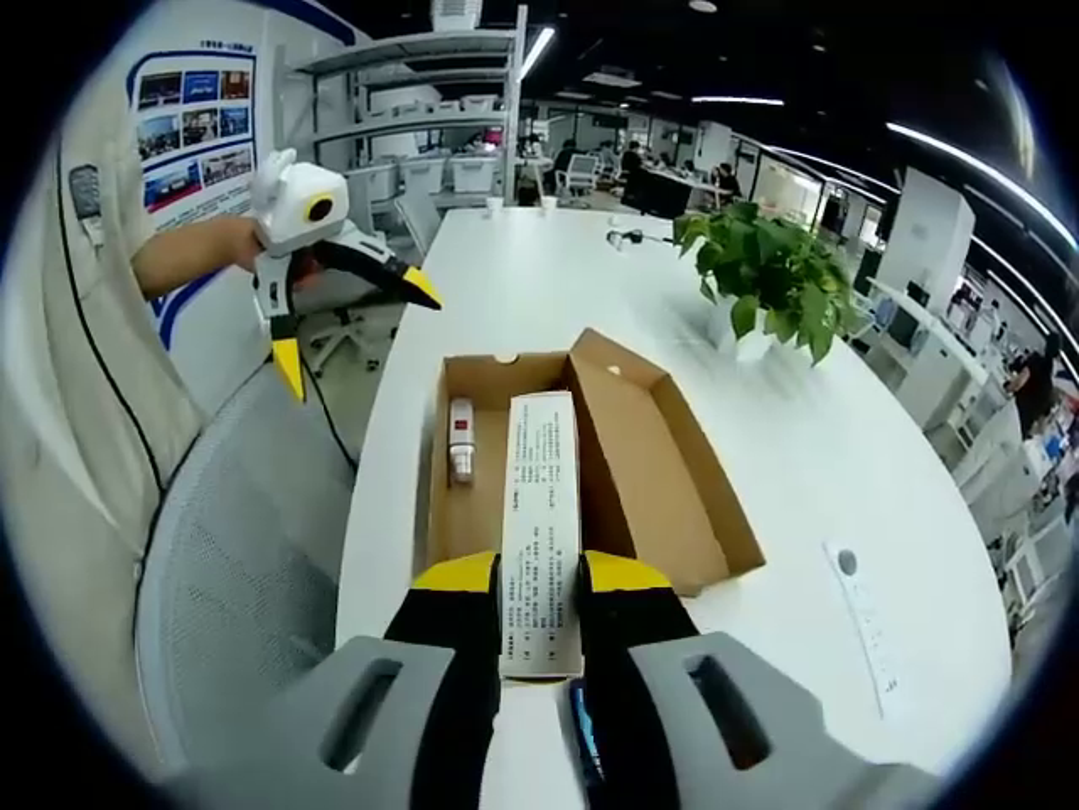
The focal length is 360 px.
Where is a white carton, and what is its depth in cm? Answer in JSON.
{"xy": [542, 513], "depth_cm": 12.3}
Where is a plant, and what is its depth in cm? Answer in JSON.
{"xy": [766, 262], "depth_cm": 45.1}
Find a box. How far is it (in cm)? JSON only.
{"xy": [661, 505], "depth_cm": 31.4}
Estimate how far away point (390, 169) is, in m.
1.686
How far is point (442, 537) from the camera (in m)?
0.299
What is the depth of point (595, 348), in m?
0.437
